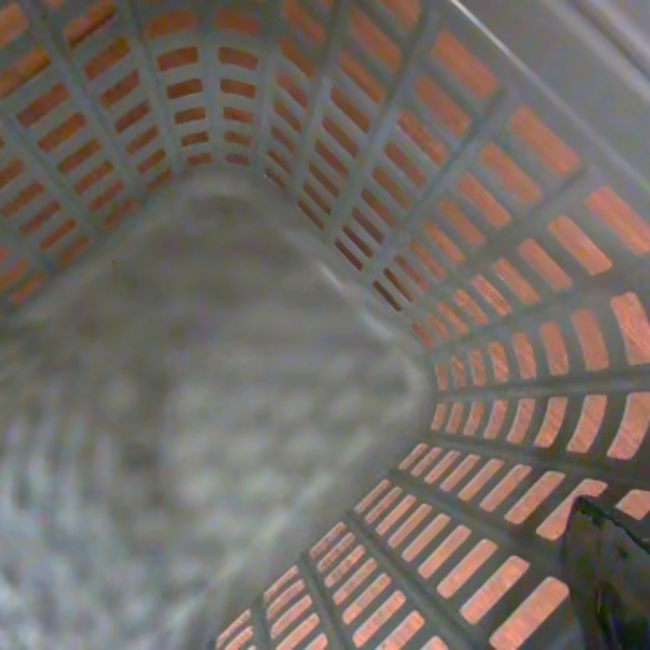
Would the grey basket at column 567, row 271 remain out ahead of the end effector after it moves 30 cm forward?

No

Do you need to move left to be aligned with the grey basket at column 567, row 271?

No

